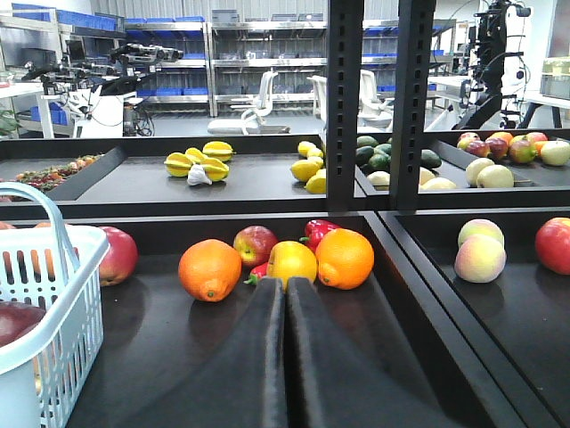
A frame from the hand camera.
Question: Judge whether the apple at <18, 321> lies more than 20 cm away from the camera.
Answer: Yes

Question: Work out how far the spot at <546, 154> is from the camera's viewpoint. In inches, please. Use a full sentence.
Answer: The spot at <546, 154> lies at roughly 54 in from the camera.

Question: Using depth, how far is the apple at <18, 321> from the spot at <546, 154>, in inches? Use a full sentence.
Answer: The actual distance between the apple at <18, 321> and the spot at <546, 154> is close to 57 in.

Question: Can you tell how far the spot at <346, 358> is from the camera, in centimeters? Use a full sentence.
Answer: Relative to the camera, the spot at <346, 358> sits at a depth of 8 cm.

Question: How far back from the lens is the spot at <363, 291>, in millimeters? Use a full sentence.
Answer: The spot at <363, 291> lies at roughly 697 mm from the camera.

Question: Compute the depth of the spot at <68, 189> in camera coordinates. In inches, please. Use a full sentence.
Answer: The spot at <68, 189> has a depth from the camera of 45 in.

